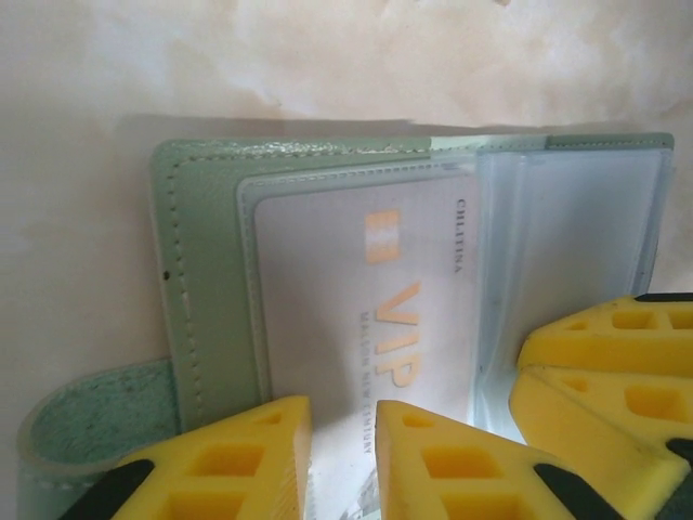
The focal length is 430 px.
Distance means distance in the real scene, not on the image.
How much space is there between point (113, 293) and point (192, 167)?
27 mm

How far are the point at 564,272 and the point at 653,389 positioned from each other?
1.71 inches

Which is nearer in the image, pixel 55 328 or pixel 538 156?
pixel 55 328

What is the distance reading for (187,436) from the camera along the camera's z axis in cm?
7.2

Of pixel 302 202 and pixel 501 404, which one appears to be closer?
pixel 302 202

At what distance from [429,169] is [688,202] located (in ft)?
0.437

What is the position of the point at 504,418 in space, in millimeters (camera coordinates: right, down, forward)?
(50, 47, 129)

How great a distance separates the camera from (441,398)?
0.373 feet

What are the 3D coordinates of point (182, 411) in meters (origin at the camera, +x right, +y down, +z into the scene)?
(-0.030, 0.028, 0.082)

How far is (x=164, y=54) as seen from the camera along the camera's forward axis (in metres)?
0.071

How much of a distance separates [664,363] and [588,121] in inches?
2.78

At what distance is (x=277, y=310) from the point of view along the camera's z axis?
8.6 centimetres

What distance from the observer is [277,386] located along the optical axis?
90mm

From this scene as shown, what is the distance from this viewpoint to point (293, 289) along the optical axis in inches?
3.40

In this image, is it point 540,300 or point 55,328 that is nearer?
point 55,328

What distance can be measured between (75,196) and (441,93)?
79 millimetres

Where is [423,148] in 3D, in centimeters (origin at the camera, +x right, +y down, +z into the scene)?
(1.9, -2.6, 9.7)

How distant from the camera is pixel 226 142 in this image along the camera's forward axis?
7.7 cm

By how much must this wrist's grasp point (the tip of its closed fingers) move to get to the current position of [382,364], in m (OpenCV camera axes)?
(0.009, -0.010, 0.007)

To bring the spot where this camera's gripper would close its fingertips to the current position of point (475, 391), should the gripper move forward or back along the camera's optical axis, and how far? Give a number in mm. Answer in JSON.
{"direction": "forward", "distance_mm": 26}

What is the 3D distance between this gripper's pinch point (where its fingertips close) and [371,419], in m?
0.013

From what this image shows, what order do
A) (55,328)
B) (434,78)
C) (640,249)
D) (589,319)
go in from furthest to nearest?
1. (640,249)
2. (589,319)
3. (434,78)
4. (55,328)

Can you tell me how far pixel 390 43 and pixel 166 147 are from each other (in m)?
0.052

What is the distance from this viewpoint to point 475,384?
0.391 feet

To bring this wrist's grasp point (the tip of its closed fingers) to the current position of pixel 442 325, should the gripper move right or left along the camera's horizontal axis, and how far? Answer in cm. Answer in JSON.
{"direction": "right", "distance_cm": 2.5}

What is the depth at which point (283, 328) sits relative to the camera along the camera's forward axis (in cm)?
8.7

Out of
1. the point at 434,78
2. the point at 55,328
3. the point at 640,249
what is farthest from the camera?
the point at 640,249
